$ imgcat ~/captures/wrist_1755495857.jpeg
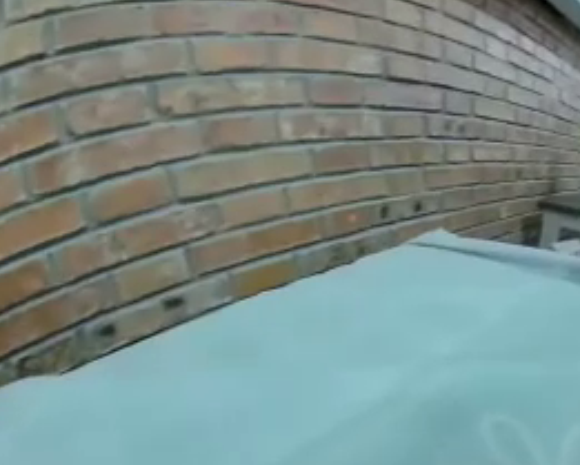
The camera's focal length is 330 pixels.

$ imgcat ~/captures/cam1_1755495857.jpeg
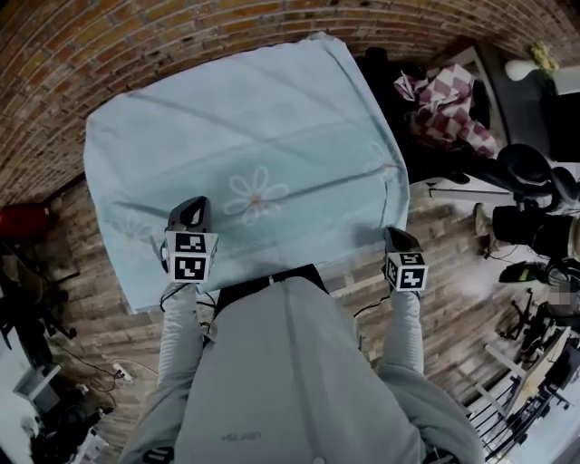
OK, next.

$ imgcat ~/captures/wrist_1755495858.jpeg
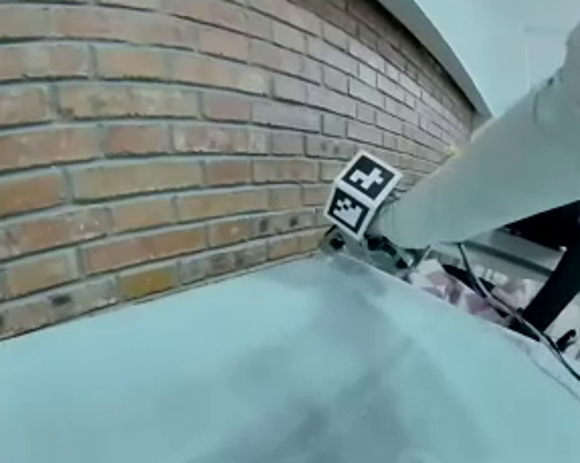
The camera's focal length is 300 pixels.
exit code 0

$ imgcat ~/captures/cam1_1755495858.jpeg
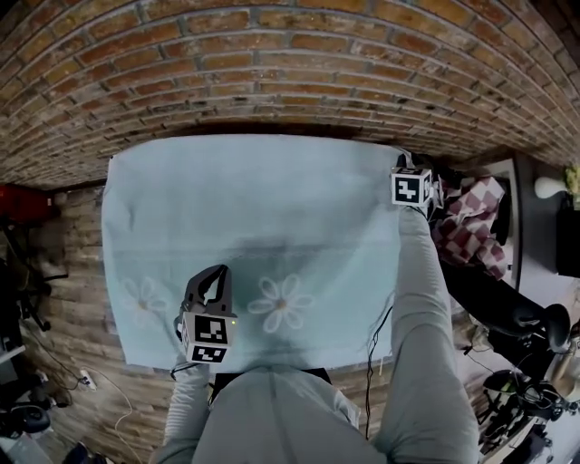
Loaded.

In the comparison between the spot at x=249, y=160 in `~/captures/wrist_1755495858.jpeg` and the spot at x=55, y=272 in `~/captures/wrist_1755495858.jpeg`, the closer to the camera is the spot at x=55, y=272 in `~/captures/wrist_1755495858.jpeg`.
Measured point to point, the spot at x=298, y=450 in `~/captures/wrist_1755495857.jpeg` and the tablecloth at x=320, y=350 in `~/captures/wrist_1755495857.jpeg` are 11.6 centimetres apart.
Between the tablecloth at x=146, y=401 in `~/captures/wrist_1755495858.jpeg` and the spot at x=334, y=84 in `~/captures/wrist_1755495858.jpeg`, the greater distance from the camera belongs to the spot at x=334, y=84 in `~/captures/wrist_1755495858.jpeg`.
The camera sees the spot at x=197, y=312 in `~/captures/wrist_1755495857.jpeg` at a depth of 54.2 centimetres.
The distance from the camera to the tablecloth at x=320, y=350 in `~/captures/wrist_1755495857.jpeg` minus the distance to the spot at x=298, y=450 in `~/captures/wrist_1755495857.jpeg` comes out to 10.9 centimetres.
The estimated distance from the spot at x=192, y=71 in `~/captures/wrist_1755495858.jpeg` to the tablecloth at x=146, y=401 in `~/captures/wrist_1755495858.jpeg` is 51.8 centimetres.
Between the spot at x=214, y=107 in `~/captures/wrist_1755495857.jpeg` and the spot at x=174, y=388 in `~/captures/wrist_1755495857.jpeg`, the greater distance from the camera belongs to the spot at x=214, y=107 in `~/captures/wrist_1755495857.jpeg`.
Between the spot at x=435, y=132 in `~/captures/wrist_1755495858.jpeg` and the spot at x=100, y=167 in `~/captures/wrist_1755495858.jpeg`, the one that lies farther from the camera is the spot at x=435, y=132 in `~/captures/wrist_1755495858.jpeg`.
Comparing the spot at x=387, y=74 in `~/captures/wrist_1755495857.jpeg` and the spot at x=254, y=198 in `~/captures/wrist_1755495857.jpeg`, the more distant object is the spot at x=387, y=74 in `~/captures/wrist_1755495857.jpeg`.
